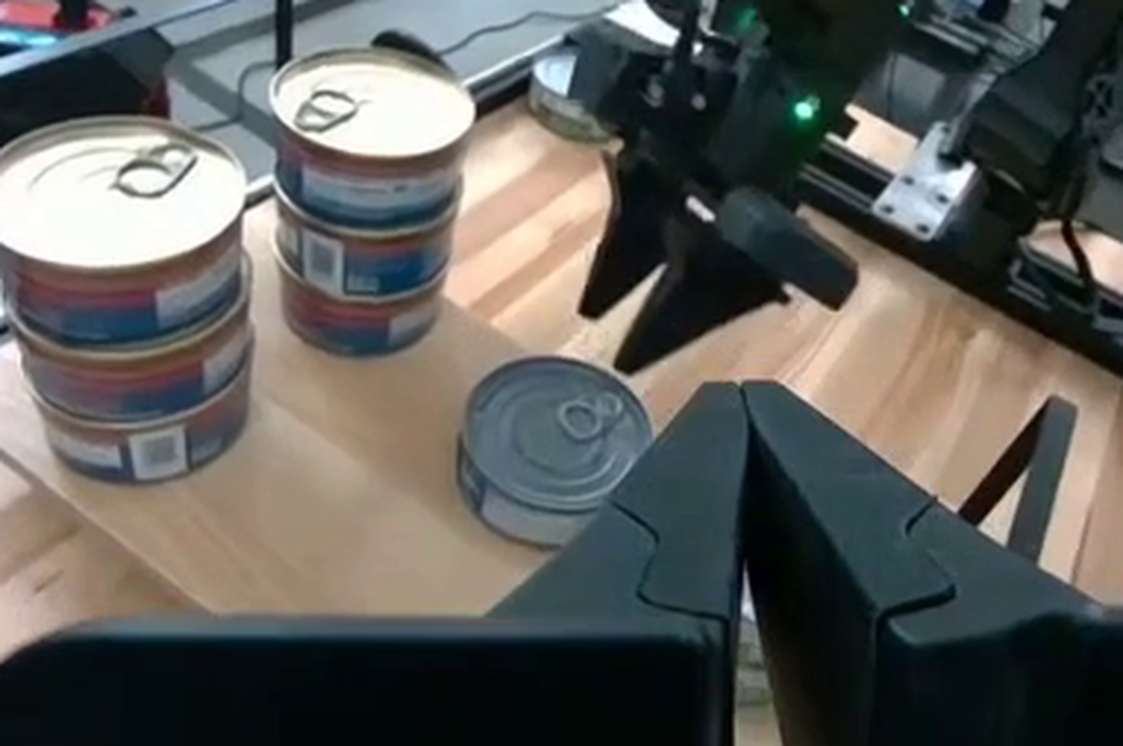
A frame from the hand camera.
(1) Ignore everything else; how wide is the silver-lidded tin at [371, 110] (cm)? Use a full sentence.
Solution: The true width of the silver-lidded tin at [371, 110] is 7.7 cm.
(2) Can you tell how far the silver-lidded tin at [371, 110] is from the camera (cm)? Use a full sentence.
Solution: From the viewpoint of this photo, the silver-lidded tin at [371, 110] is 41.9 cm away.
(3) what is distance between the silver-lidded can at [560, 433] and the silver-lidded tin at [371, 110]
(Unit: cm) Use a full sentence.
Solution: Measured in 3D, the distance from the silver-lidded can at [560, 433] to the silver-lidded tin at [371, 110] is 16.5 cm.
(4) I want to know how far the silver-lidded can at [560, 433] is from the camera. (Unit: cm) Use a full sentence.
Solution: In camera coordinates, the silver-lidded can at [560, 433] has a depth of 42.5 cm.
